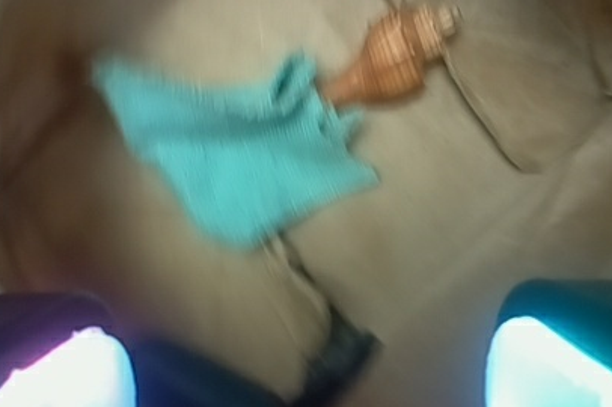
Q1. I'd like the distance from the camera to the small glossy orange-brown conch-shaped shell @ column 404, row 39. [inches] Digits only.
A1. 7.5

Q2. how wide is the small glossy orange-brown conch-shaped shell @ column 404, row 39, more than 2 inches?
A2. No.

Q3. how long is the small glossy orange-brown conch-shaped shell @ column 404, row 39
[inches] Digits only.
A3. 1.9

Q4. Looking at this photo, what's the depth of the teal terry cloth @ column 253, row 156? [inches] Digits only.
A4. 8.1

